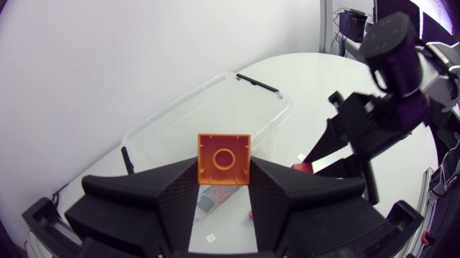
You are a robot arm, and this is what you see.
The small orange brick located at (224, 149) measures 3.2 centimeters across.
From the viewpoint of this photo, the small orange brick located at (224, 149) is 9.7 centimeters away.
